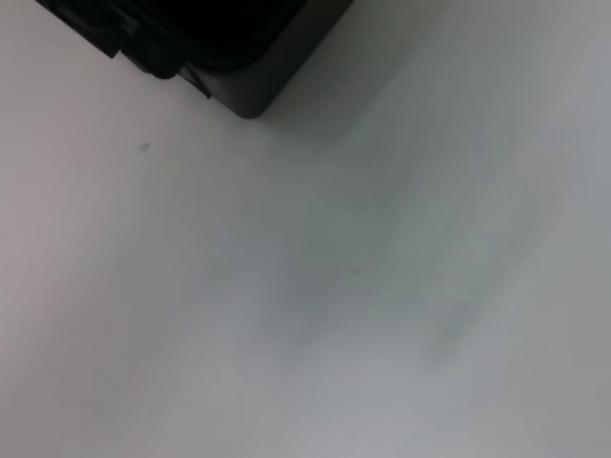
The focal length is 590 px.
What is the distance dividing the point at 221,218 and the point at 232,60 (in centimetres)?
10.7

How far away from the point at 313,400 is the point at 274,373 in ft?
0.08

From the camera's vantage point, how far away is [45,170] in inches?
11.37

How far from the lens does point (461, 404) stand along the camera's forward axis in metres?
0.30

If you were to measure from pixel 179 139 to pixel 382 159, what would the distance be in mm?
98

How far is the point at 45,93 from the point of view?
0.950 ft

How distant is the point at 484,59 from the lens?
0.934ft

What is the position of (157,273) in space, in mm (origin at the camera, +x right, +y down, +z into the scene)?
(-64, 24, 287)

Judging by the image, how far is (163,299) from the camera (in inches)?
11.32

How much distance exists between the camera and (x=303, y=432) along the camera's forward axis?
294 mm

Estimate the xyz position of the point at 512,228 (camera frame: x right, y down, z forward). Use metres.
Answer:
(0.109, 0.002, 0.292)

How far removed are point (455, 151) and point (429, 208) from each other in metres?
0.03

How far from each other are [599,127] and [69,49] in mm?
259

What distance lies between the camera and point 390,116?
28.4 cm

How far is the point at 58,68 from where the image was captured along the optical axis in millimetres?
289

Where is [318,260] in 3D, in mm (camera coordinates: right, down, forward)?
(14, 18, 288)

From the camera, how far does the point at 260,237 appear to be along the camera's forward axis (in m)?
0.29

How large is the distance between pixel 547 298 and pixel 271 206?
144mm
